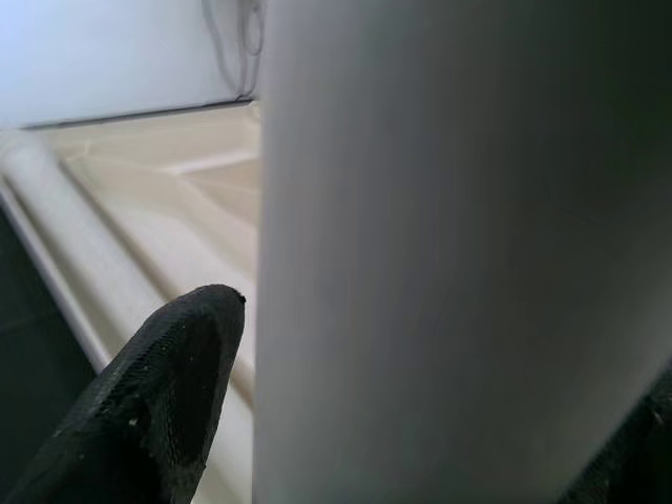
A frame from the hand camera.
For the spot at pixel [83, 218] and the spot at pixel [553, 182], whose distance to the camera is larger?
spot at pixel [83, 218]
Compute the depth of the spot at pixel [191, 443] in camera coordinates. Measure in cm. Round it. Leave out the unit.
7
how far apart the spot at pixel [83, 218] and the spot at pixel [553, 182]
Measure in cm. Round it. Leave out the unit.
28
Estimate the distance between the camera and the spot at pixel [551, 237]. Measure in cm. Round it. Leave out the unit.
5
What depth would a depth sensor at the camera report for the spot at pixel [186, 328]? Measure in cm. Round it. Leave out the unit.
7
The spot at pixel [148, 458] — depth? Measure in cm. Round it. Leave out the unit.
6
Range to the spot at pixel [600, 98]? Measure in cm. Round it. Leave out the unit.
4
